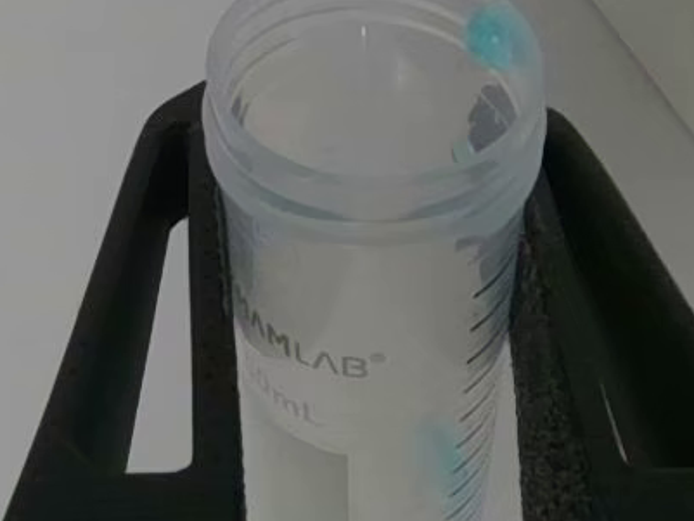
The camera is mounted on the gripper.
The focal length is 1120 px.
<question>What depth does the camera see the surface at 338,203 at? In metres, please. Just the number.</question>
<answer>0.103</answer>
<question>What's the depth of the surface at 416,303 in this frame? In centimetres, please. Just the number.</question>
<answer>11.1</answer>
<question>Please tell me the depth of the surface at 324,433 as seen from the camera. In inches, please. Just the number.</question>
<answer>4.9</answer>
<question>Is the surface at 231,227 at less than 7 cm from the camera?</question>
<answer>no</answer>
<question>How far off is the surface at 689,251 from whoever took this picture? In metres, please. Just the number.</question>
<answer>0.377</answer>
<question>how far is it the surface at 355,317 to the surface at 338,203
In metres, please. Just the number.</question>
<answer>0.014</answer>
